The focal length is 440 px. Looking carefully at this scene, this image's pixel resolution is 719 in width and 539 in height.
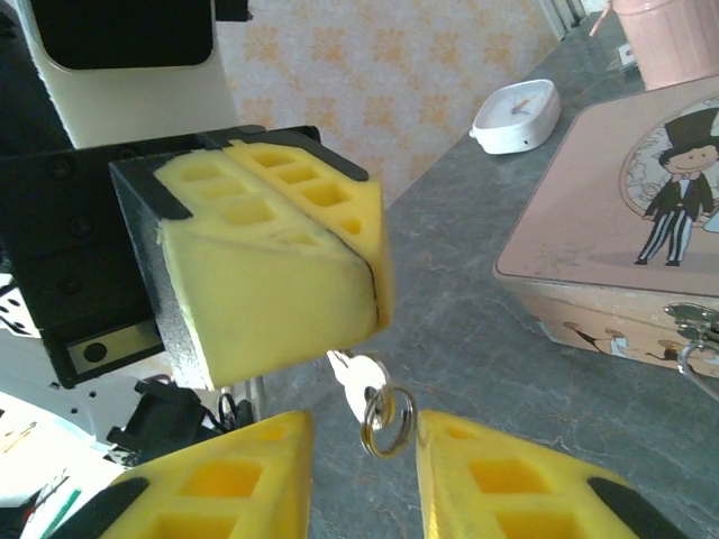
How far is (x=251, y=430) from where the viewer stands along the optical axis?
3.16 inches

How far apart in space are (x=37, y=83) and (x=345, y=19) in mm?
556

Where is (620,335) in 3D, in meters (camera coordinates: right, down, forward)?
(0.160, 0.043, 0.271)

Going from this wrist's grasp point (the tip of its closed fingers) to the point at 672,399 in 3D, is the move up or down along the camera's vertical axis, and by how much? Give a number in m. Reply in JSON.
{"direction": "down", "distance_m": 0.045}

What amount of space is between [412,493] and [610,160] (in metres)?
0.283

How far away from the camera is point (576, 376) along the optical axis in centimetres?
30.9

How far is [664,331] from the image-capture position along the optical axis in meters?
0.240

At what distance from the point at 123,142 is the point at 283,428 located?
0.311 feet

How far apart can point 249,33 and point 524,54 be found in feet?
1.452

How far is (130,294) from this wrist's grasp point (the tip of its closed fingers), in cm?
7.9

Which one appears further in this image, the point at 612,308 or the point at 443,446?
the point at 612,308

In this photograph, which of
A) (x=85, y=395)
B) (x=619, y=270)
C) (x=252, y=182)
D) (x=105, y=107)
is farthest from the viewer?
(x=85, y=395)

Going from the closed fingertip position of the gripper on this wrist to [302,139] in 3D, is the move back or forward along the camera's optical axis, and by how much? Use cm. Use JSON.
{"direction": "forward", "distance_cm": 3.3}

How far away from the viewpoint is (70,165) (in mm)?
108

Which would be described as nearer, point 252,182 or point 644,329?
point 252,182

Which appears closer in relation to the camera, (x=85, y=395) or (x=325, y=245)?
(x=325, y=245)

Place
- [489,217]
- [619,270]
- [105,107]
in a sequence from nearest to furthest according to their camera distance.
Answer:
[105,107] → [619,270] → [489,217]

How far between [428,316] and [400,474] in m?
0.158

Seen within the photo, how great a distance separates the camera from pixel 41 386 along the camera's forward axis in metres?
0.365

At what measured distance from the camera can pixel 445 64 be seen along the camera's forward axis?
694 mm

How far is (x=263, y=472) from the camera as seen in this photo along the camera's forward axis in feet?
0.220

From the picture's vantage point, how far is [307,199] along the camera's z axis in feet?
0.303

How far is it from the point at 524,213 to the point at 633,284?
10.7 centimetres

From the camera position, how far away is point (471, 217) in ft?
1.691

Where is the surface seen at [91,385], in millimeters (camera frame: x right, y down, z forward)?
(-244, 108, 390)

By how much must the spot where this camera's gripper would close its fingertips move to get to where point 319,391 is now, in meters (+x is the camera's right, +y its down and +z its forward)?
(-0.050, 0.106, 0.399)

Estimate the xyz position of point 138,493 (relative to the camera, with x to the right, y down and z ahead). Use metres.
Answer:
(-0.031, 0.032, 0.061)
